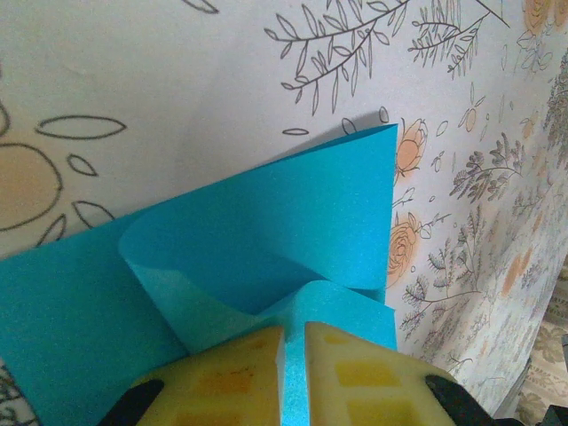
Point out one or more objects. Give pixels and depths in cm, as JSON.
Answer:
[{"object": "paper", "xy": [292, 213], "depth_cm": 8.0}]

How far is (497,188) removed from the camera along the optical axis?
19.2 cm

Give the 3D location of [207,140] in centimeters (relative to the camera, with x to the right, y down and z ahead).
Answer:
(-1.5, -1.3, 6.3)

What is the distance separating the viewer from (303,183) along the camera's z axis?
0.080 meters

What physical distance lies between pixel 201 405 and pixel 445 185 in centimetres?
12.5

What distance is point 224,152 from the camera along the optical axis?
2.60 inches

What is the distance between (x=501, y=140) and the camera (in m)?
0.175

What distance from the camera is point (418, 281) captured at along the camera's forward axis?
0.496ft

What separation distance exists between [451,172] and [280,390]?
117 millimetres

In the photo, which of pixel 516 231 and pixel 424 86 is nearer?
pixel 424 86

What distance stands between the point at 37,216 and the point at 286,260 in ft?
0.166

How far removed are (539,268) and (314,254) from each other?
0.409 metres

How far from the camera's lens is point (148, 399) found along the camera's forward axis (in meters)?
0.058

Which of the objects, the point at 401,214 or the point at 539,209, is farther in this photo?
the point at 539,209

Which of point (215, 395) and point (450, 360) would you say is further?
point (450, 360)

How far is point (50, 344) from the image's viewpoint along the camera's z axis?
0.174 feet

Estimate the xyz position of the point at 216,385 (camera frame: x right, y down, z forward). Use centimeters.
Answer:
(-1.3, 3.1, 6.3)

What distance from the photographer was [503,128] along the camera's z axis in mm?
171
